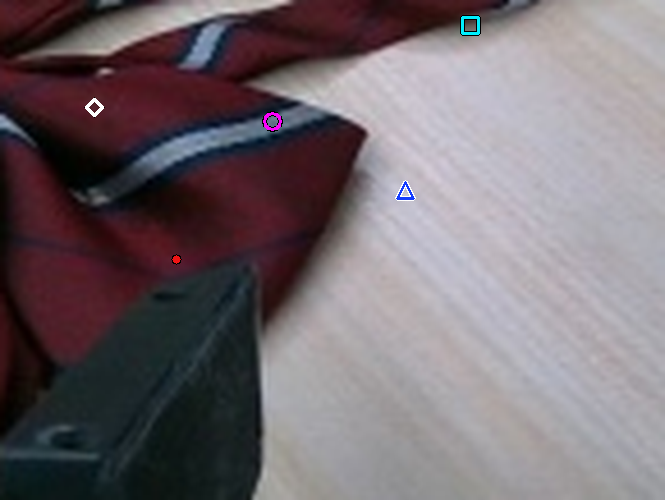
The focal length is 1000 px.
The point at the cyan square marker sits 171mm from the camera.
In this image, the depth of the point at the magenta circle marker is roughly 151mm.
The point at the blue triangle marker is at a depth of 156mm.
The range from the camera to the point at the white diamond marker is 154mm.
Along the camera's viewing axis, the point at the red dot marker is 149mm out.
